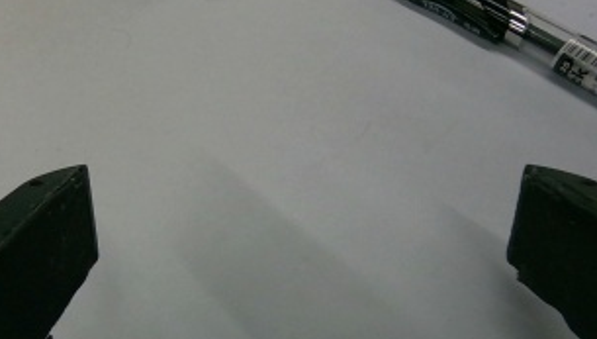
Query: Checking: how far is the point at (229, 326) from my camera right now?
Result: 11.0 centimeters
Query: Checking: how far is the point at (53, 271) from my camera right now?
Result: 7.0 centimeters
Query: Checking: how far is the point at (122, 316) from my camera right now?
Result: 11.4 centimeters
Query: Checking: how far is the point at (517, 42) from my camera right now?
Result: 13.9 centimeters
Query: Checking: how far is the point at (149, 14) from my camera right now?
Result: 17.4 centimeters
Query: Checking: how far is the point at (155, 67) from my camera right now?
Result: 15.8 centimeters
